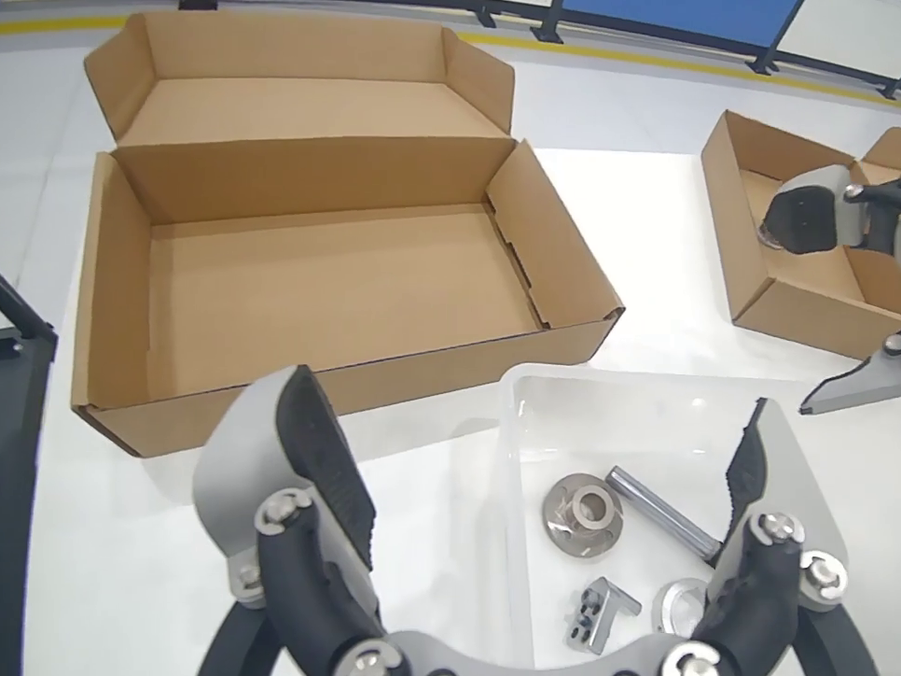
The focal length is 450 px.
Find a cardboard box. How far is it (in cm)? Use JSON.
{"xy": [324, 192], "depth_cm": 38.6}
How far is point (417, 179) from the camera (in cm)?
41.0
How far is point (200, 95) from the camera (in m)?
0.39
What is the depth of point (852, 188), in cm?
22.8
